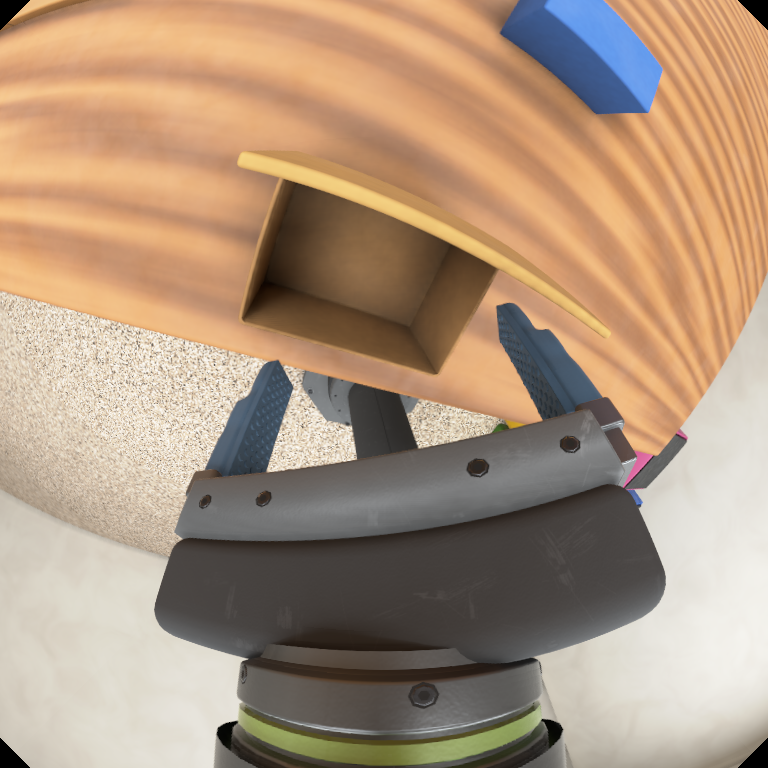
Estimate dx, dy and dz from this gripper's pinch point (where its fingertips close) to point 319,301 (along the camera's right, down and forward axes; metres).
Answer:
(-0.039, -0.030, 0.022)

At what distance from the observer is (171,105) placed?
9.4cm

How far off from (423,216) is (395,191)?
1.19 inches

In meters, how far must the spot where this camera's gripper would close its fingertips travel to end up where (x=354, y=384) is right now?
0.86

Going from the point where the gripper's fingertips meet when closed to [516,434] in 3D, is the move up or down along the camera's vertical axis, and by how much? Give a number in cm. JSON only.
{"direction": "down", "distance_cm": 2.9}

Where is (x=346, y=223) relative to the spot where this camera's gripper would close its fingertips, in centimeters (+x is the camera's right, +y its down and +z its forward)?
(-2.2, -7.1, 0.4)

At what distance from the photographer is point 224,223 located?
14.5 centimetres

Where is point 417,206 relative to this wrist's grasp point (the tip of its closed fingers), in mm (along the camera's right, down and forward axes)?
(5, -17, -99)

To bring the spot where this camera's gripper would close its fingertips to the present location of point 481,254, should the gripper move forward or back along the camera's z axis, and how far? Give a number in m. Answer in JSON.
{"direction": "back", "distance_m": 0.100}

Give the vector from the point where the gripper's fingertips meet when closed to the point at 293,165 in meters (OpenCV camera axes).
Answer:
(-0.016, -0.017, -0.114)

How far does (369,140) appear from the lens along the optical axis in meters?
0.13

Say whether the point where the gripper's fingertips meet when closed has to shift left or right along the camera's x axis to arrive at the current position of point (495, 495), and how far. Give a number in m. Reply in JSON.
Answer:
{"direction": "right", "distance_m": 0.020}

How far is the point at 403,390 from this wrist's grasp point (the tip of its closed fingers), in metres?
0.09

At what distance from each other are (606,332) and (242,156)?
0.09m

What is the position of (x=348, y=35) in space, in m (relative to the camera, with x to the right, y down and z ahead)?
(-0.019, -0.186, 0.092)

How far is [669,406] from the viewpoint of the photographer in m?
0.36

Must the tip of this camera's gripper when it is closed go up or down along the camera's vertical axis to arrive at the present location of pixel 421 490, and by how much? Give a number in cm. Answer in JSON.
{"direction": "down", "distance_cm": 3.9}

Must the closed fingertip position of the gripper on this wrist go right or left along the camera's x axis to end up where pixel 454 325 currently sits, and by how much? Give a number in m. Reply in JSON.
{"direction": "right", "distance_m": 0.034}

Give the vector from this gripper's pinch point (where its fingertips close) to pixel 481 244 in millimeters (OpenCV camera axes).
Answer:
(17, -8, -101)
